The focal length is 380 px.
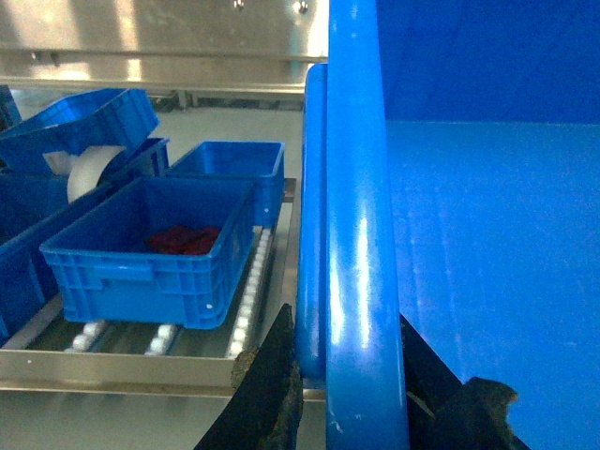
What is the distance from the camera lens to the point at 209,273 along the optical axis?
688 mm

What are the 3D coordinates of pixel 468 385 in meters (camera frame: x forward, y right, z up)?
(0.064, 0.026, -0.025)

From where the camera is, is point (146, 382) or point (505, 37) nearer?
point (505, 37)

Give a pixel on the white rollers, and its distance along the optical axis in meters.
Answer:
(246, 304), 0.758 meters

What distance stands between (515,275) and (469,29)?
0.15 metres

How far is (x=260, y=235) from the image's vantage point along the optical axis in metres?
1.04

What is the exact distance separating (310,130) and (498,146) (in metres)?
0.23

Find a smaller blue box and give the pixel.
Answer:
(142, 254)

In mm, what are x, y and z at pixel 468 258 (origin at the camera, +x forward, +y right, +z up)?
(255, 105, -16)

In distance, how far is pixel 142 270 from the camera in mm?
682

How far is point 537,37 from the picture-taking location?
0.22 m

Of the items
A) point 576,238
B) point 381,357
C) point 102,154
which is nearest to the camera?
point 381,357

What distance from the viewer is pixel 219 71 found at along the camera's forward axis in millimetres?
380

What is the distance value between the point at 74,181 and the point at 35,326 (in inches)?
15.21

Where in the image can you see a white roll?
(92,171)

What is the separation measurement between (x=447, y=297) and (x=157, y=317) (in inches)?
25.17

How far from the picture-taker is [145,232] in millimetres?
1044

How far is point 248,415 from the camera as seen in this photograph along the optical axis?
2.59 inches

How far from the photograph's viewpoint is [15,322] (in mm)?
708

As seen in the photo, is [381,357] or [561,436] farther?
[561,436]
